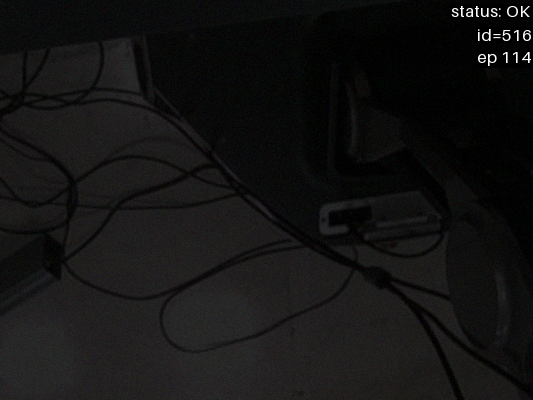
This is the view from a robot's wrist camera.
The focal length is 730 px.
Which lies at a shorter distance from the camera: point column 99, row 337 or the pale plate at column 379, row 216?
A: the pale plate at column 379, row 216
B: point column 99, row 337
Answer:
A
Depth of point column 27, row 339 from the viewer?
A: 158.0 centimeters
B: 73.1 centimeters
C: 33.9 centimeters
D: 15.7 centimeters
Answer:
A
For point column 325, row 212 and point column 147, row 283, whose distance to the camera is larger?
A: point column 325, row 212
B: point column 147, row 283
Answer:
B
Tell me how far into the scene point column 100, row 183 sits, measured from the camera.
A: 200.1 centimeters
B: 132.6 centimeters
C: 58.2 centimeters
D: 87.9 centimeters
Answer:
B
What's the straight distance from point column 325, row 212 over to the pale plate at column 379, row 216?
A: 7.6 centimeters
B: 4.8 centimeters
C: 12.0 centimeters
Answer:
A
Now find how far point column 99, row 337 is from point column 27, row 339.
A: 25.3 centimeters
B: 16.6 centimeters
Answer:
B
